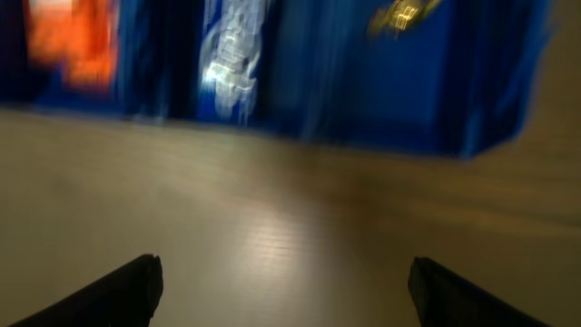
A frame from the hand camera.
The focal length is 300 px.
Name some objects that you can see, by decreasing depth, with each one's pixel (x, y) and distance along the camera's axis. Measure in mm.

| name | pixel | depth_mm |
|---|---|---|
| blue plastic bin | [272, 113] | 218 |
| blue plastic bin | [457, 83] | 189 |
| orange object | [77, 35] | 179 |
| blue plastic bin | [140, 85] | 152 |

